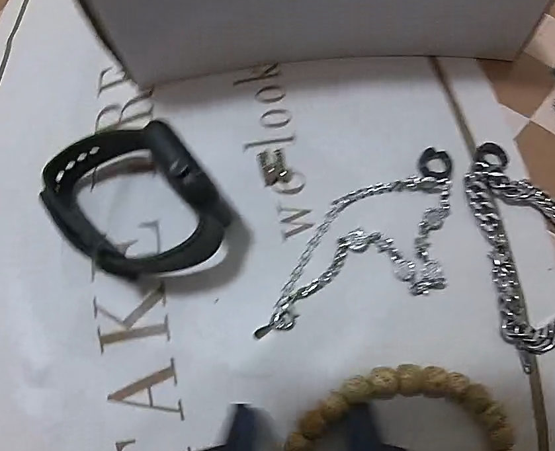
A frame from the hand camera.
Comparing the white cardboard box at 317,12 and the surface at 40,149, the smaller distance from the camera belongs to the white cardboard box at 317,12.
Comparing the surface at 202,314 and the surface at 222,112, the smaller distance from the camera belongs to the surface at 202,314.
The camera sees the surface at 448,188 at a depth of 143 millimeters.
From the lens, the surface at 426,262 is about 133 millimeters away.
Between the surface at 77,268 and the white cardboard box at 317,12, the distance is 133 millimeters.
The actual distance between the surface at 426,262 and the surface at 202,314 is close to 79 millimeters.
